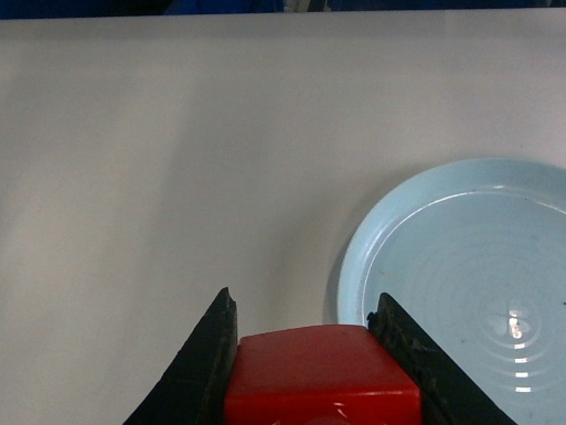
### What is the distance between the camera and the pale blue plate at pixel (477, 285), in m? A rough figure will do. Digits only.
0.25

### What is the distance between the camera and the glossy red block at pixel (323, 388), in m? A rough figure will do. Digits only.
0.07

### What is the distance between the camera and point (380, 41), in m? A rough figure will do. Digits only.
0.36

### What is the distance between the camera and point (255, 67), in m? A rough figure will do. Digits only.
0.37

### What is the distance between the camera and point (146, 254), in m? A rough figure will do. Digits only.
0.29

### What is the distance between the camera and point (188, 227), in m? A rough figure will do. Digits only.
0.30

